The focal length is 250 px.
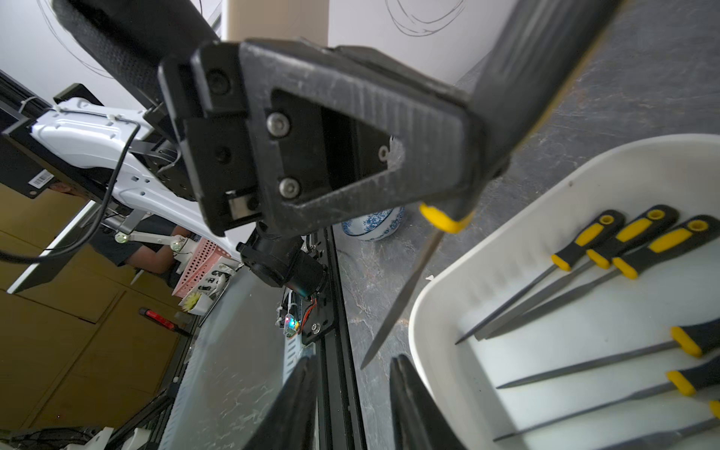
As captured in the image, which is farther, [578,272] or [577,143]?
[577,143]

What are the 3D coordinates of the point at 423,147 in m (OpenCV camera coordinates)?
(0.016, -0.016, 0.058)

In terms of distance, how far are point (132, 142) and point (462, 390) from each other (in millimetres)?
345

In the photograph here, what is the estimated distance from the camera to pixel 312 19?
11.7 centimetres

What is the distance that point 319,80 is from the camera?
6.9cm

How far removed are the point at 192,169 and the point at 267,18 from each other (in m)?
0.067

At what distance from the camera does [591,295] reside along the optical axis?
203 millimetres

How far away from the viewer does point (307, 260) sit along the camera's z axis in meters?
0.428

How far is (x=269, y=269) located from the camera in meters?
0.376

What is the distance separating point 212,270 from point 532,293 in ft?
2.630

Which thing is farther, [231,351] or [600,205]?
[231,351]

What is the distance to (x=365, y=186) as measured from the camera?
72 mm

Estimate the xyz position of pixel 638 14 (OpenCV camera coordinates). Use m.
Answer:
(0.378, -0.258, 0.333)

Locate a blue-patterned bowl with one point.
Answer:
(374, 226)

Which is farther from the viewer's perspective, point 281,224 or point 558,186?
point 558,186

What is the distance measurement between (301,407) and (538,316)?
0.756 ft

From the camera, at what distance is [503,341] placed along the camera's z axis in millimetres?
225

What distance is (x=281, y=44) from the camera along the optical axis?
78 mm
